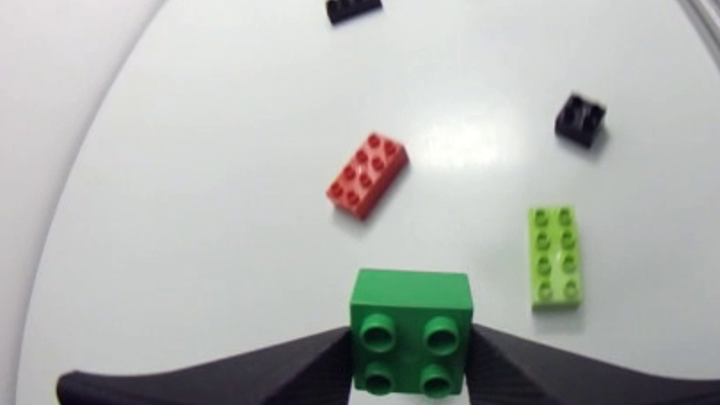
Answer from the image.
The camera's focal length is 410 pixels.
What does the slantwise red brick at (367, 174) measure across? 0.039 meters
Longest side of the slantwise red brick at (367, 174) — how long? 0.066 meters
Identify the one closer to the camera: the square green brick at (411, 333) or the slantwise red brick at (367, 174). the square green brick
